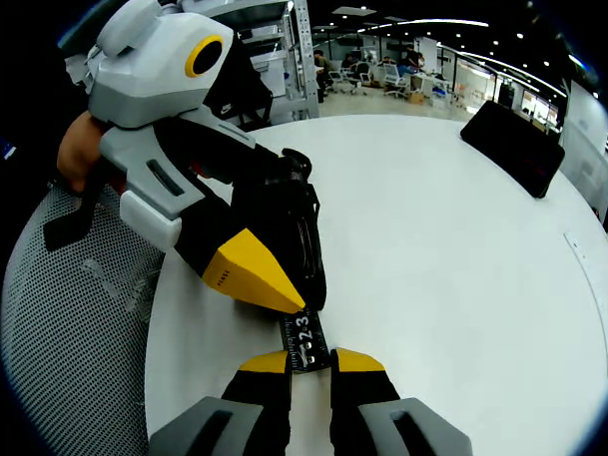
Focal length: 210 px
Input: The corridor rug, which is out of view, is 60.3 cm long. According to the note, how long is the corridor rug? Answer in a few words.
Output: 60.3 cm
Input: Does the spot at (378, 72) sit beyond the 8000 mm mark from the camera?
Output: no
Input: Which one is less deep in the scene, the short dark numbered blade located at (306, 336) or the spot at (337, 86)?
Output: the short dark numbered blade located at (306, 336)
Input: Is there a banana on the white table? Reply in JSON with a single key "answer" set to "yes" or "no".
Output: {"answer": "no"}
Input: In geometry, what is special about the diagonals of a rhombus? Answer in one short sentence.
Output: The diagonals of a rhombus bisect each other at right angles.
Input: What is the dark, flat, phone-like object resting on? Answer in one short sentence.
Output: It is resting on the white table.
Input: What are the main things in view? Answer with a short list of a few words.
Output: White table, grippers, black ruler, dark flat device, chairs, metal shelving
